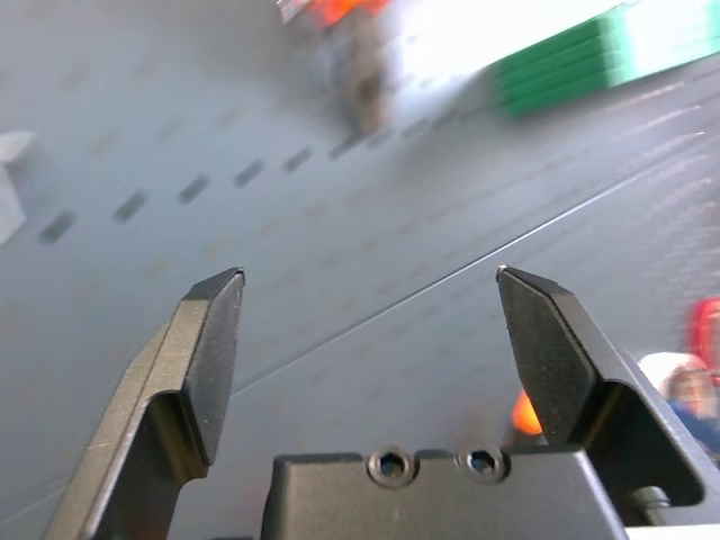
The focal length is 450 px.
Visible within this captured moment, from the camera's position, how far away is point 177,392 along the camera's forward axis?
7.4 cm

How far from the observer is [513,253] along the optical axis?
31.9 cm

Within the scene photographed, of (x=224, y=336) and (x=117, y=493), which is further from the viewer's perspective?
(x=224, y=336)

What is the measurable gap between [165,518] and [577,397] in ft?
0.265

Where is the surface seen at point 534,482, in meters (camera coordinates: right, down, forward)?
(0.025, 0.030, 0.063)

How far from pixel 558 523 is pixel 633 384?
0.037m

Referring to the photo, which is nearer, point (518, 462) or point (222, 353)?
point (518, 462)

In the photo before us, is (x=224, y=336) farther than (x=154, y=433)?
Yes

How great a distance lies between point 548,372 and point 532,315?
0.016 meters

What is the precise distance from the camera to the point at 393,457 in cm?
6.7

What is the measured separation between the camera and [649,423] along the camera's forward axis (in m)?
0.076

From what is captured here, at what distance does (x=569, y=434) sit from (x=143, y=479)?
8.0 cm

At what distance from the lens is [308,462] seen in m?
0.067

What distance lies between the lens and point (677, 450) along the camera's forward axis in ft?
0.232

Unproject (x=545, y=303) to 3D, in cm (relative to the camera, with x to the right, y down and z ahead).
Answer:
(4.4, 0.7, 10.6)

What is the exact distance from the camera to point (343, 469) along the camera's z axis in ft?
0.213

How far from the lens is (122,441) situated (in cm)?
6.5

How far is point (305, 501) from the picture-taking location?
6.1cm

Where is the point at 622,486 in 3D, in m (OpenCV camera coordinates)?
(0.048, 0.039, 0.081)

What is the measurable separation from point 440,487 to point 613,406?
0.043 metres
